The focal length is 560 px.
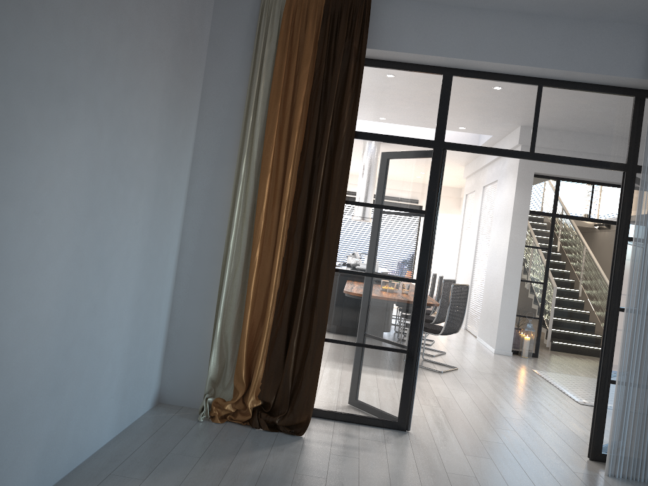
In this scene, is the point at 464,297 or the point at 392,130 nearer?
the point at 392,130

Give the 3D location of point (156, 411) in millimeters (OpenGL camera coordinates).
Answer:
(-1140, -1249, -3822)

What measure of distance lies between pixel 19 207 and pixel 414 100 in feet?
9.50

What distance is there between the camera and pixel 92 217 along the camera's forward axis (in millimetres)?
2677

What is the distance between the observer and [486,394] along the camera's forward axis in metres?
5.59

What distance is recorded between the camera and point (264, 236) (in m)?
3.92

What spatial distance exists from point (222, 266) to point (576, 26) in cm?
299

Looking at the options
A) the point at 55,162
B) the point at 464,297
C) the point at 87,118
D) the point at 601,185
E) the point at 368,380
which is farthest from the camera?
the point at 601,185

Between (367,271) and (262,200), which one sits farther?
(367,271)

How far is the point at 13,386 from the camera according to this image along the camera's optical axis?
221cm

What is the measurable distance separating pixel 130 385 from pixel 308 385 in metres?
1.12

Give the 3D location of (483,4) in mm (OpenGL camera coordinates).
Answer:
(1104, 1551, -3891)

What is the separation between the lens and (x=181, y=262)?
4.03 meters

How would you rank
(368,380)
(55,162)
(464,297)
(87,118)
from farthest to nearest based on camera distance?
(464,297) → (368,380) → (87,118) → (55,162)

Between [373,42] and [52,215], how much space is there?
256 cm

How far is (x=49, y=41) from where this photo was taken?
2.15 meters

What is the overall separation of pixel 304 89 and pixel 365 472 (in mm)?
2510

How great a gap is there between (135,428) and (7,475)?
1.25 meters

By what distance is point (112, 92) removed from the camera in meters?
2.71

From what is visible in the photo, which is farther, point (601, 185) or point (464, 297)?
point (601, 185)

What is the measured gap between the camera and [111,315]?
3.03 metres

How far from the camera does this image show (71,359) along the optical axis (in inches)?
105

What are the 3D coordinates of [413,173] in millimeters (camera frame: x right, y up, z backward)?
(665, 405, -4166)
